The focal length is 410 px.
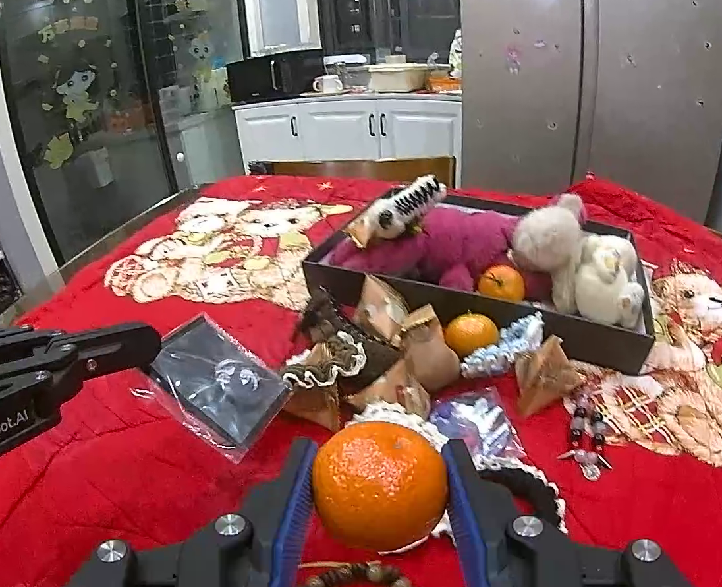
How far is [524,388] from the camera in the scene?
251 millimetres

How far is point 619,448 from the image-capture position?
21.3 cm

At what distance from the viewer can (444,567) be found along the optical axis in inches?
6.65

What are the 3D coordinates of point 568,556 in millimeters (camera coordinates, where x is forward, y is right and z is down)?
(57, 39, 49)

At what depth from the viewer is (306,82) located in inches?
77.24

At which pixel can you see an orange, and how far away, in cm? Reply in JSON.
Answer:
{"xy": [501, 282], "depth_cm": 31.8}

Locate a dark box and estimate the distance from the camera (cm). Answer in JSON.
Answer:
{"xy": [452, 314], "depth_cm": 32.0}

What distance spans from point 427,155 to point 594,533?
1794mm

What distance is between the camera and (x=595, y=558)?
0.059m

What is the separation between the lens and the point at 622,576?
53 mm

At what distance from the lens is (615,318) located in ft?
0.937

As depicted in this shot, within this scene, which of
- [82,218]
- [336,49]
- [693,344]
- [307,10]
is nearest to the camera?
[693,344]

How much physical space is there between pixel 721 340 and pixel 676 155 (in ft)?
3.475

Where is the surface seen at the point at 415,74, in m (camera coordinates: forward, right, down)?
(1.743, 0.248, -1.067)

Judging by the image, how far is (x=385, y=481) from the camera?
9.1 cm

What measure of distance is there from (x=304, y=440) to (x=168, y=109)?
2245 millimetres

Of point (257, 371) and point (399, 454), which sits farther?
point (257, 371)

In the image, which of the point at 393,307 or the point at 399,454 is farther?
the point at 393,307

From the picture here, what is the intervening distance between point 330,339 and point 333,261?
0.147m
